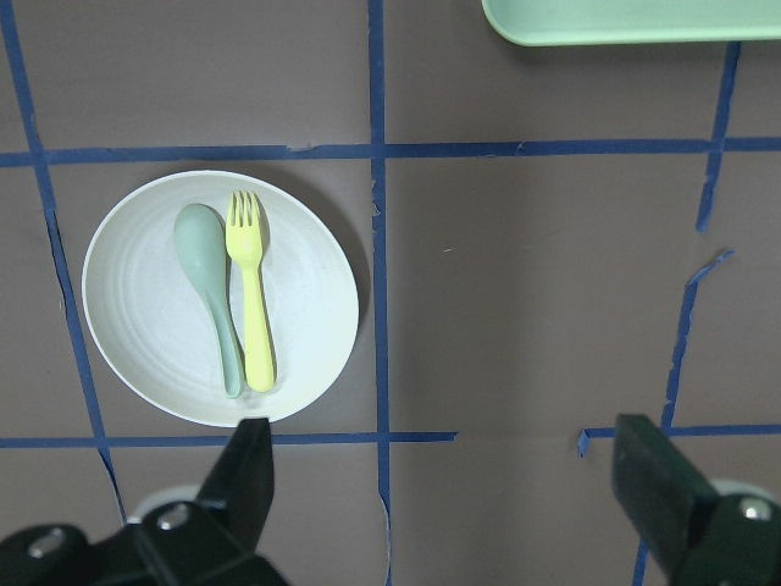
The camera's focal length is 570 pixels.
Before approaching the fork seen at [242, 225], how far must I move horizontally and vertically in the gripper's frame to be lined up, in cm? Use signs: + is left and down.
[12.9, -3.3]
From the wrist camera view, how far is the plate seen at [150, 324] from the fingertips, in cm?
34.2
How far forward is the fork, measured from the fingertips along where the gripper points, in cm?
25.2
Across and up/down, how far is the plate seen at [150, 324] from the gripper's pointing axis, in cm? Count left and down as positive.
[20.8, 4.3]
